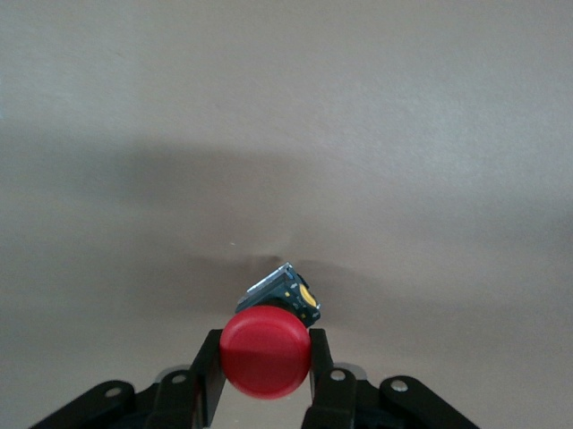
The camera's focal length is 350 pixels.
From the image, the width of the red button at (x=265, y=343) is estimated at 3.6 centimeters.
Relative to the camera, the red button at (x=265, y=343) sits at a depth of 13.6 centimeters.
